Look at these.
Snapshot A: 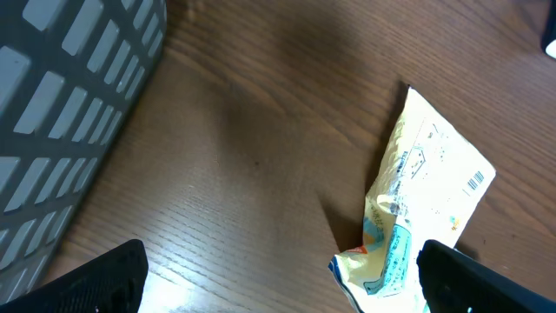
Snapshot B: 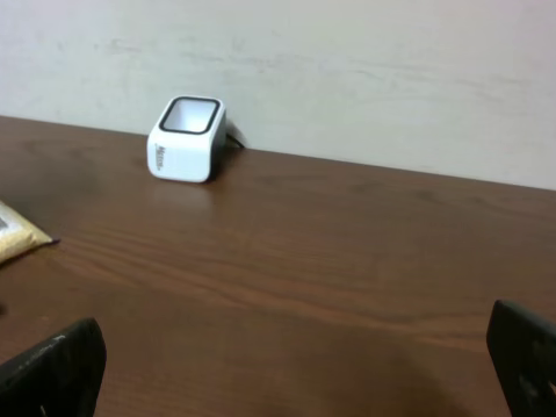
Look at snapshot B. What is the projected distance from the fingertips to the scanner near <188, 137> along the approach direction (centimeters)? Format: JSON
{"value_cm": 41.5}
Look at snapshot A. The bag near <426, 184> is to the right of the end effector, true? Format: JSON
{"value": true}
